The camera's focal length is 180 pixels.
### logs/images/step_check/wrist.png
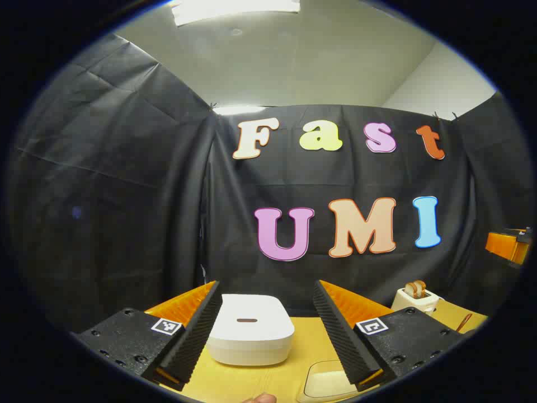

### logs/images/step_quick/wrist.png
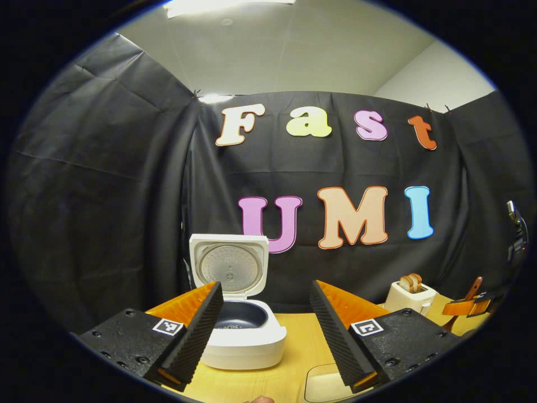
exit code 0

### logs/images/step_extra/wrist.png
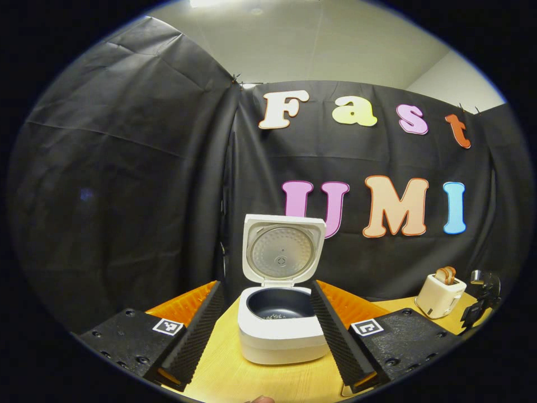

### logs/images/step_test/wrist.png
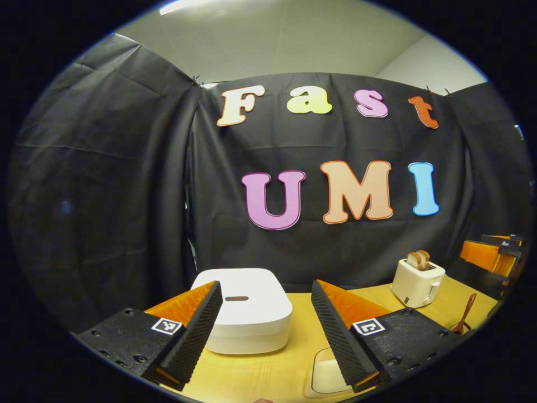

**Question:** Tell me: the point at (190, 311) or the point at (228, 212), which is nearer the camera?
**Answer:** The point at (190, 311)

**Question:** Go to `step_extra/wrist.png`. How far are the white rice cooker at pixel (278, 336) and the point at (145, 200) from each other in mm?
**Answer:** 515 mm

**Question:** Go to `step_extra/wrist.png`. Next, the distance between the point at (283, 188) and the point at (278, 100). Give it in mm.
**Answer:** 616 mm

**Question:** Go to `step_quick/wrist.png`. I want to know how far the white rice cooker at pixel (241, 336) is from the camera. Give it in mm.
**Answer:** 289 mm

